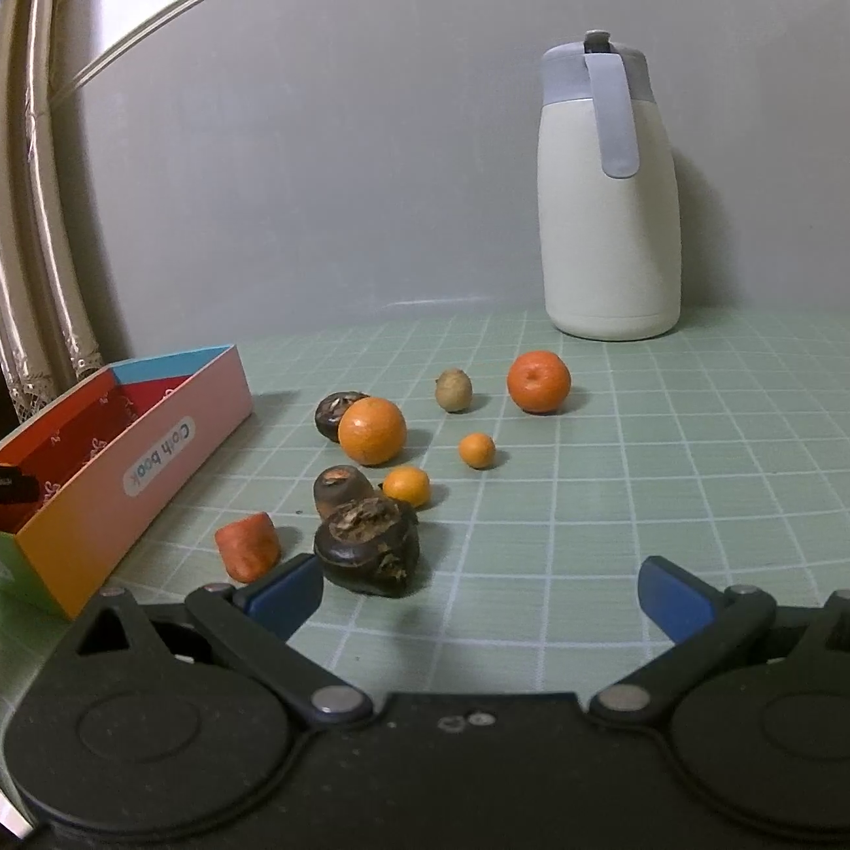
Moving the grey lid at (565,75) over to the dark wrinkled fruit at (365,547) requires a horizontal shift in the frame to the left.
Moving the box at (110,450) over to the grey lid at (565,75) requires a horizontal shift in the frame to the right.
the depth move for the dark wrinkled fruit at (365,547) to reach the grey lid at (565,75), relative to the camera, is farther
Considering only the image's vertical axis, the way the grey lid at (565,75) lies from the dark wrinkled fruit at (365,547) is up.
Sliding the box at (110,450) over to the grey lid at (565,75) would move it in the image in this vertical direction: up.
